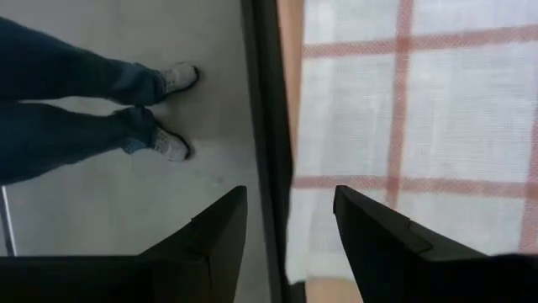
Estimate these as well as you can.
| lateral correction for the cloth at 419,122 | Right |
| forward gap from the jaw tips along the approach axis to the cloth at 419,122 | 2.7 centimeters |
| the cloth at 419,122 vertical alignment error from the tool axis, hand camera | 2.4 centimeters up |
